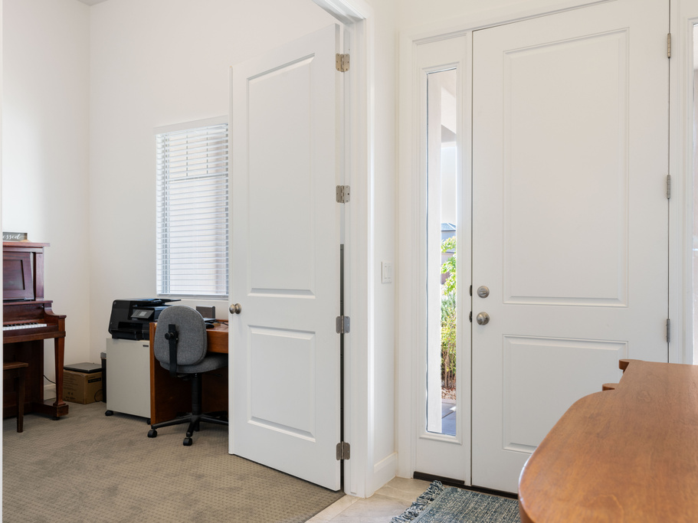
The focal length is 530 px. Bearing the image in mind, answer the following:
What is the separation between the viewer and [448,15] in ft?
8.57

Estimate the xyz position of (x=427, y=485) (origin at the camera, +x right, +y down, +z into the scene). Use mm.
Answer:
(380, 1090, 2606)

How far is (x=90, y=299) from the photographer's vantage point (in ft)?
15.6

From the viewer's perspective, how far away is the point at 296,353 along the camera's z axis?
2.67m

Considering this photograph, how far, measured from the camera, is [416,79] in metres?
2.69

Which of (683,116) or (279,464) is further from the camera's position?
(279,464)

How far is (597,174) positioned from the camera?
2318mm

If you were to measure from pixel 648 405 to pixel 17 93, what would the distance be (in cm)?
485

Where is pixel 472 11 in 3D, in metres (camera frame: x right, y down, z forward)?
(0.59, -1.19, 2.56)

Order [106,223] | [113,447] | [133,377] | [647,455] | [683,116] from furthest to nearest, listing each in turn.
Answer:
[106,223]
[133,377]
[113,447]
[683,116]
[647,455]

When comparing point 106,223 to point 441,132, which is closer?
point 441,132

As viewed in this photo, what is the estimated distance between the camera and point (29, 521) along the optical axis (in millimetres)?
2239

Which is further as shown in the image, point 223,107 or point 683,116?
point 223,107

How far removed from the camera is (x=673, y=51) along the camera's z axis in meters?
2.17

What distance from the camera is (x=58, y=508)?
237cm

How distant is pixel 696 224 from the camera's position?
2160 millimetres

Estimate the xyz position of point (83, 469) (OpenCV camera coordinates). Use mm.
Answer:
(-1419, 1111, 2842)

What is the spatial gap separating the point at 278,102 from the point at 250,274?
0.93 metres

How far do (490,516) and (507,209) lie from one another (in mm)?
1337

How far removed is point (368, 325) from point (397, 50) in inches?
55.6

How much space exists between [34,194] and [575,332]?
4197mm

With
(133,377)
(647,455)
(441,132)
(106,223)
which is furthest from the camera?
(106,223)

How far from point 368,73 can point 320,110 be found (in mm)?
290
